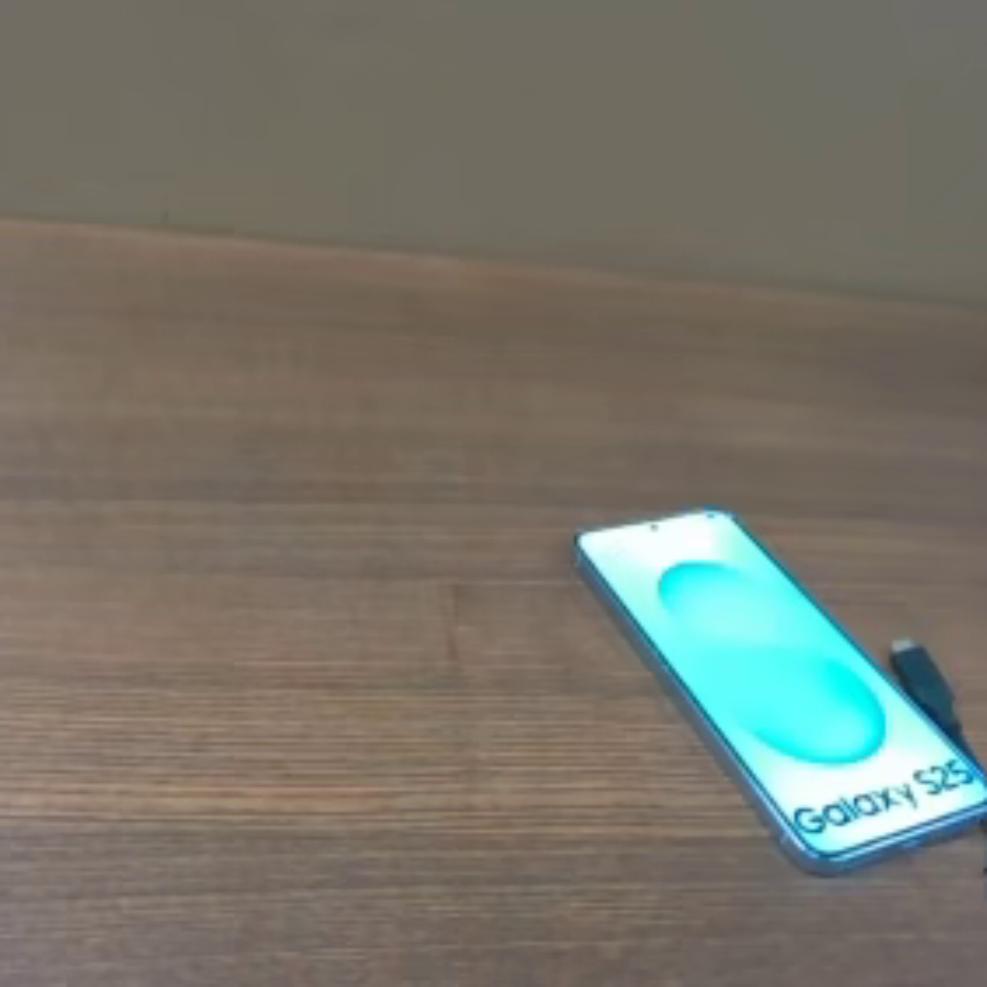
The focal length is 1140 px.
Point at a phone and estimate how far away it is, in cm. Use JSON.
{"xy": [859, 778], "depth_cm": 32.5}
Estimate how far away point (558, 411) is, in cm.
49.7
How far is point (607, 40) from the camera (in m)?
0.578
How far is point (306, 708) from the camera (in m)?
0.329
